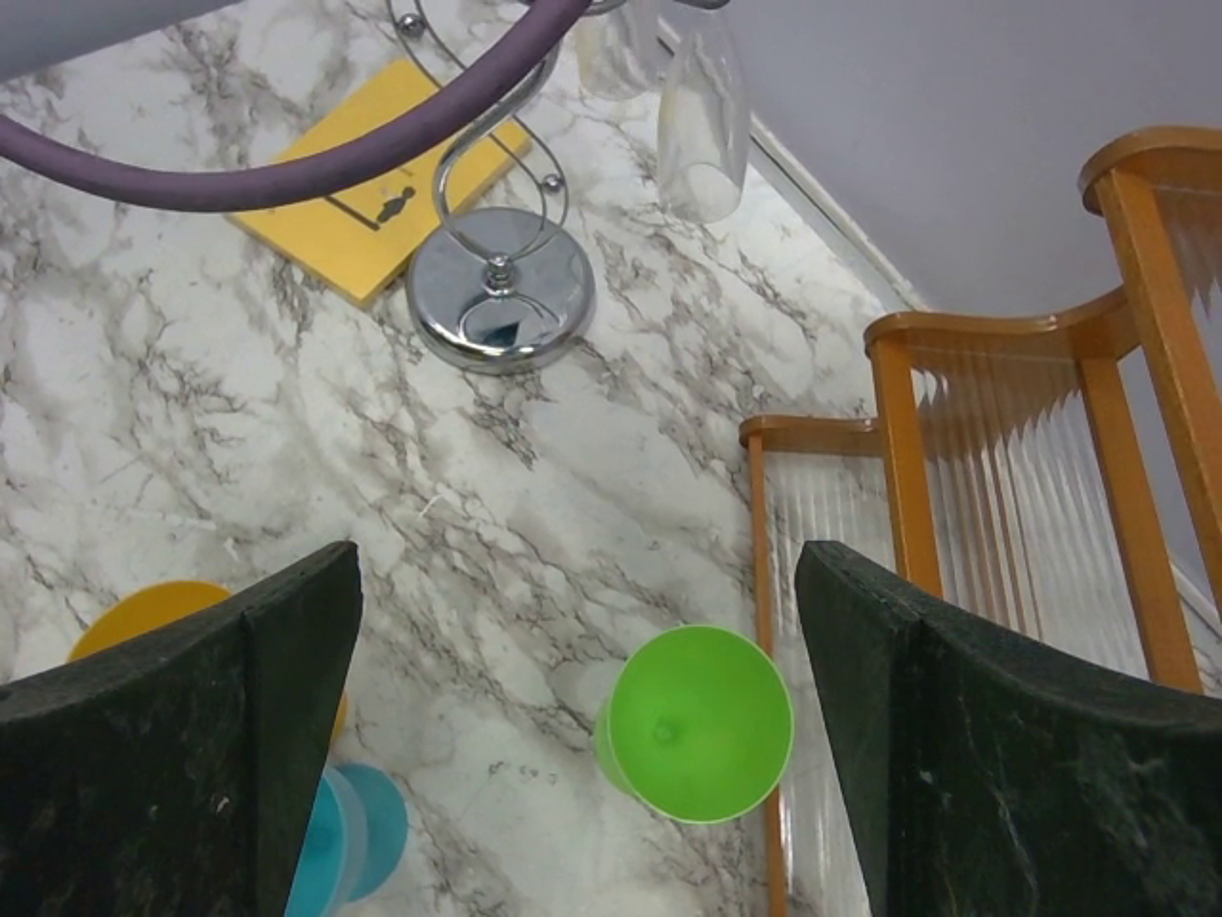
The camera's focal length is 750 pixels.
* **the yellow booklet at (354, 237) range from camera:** 23.3 inches
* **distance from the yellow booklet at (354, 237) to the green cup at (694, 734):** 17.7 inches
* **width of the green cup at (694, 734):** 3.2 inches
